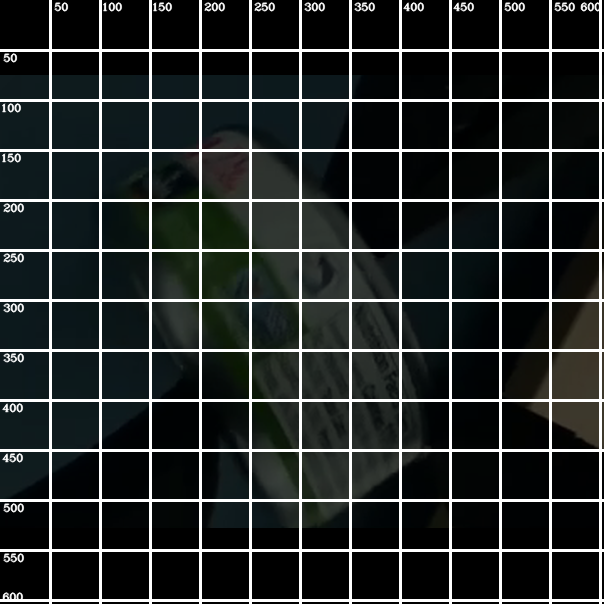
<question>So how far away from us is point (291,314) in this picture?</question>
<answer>8.2 cm</answer>
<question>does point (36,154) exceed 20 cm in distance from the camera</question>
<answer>no</answer>
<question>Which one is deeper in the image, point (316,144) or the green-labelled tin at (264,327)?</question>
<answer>point (316,144)</answer>
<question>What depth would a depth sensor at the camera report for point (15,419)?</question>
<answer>14.2 cm</answer>
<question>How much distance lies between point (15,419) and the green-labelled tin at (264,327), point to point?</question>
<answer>9.7 cm</answer>
